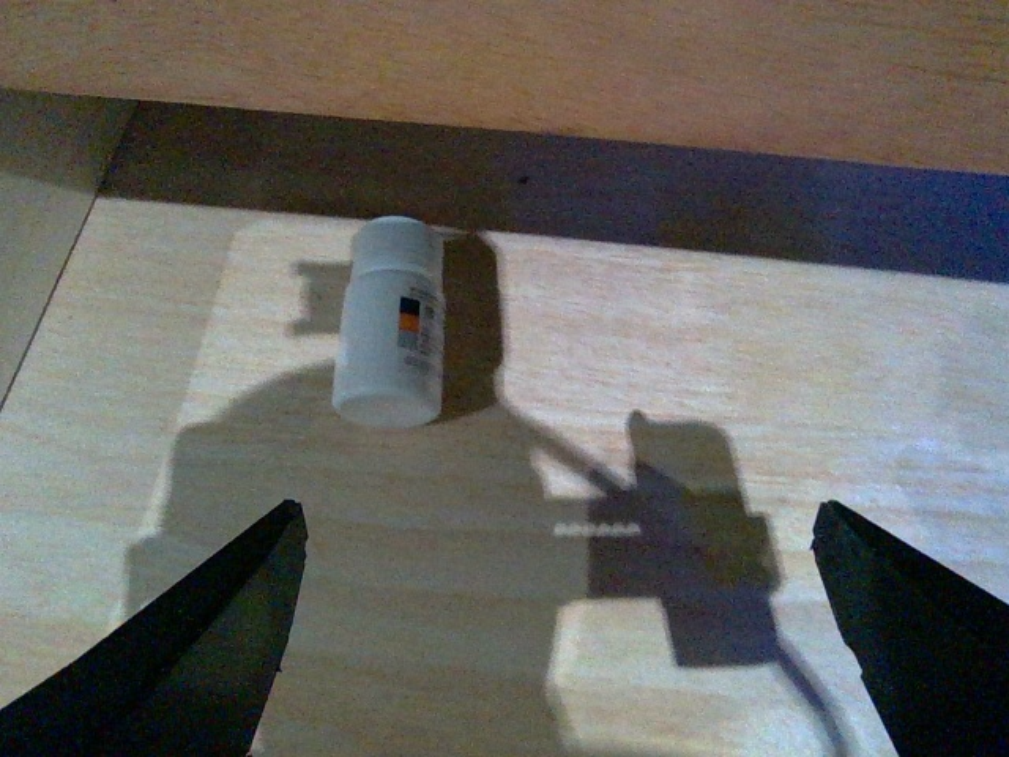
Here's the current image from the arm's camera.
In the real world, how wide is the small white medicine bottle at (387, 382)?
0.027 m.
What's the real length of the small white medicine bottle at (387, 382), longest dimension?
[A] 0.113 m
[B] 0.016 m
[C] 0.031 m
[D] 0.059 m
[D]
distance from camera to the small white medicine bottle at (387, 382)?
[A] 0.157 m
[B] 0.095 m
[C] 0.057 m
[A]
